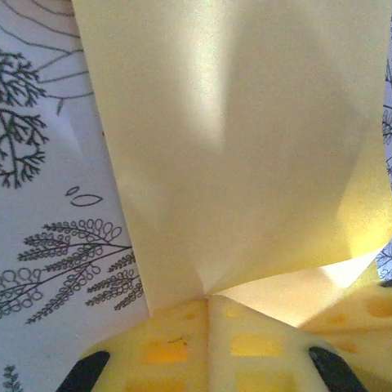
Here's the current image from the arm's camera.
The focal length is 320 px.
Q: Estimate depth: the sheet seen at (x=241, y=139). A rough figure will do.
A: Roughly 3 inches.
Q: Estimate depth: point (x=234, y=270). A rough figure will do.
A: Roughly 4 inches.
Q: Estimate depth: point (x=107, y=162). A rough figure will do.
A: Roughly 3 inches.
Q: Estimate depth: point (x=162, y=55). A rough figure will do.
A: Roughly 3 inches.
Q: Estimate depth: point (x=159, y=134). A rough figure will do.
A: Roughly 3 inches.
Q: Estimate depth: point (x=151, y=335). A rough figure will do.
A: Roughly 3 inches.
